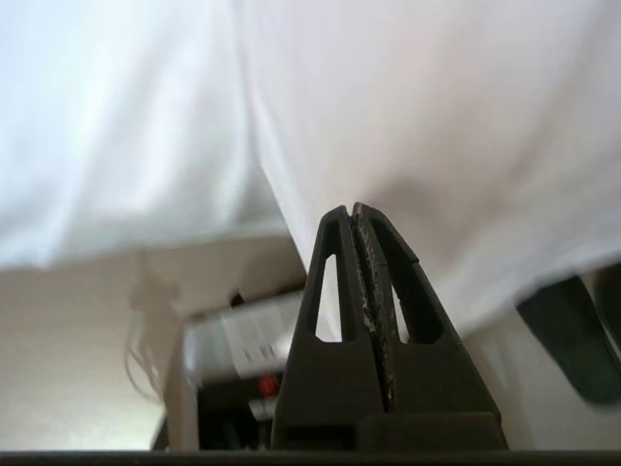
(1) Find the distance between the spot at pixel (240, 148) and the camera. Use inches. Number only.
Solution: 9.9
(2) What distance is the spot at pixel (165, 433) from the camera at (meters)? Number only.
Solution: 0.750
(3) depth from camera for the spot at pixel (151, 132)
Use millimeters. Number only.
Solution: 258
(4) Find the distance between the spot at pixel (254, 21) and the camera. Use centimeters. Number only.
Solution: 20.9
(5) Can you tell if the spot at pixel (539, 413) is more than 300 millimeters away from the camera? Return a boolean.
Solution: true
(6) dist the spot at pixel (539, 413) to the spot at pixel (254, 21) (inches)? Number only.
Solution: 32.9
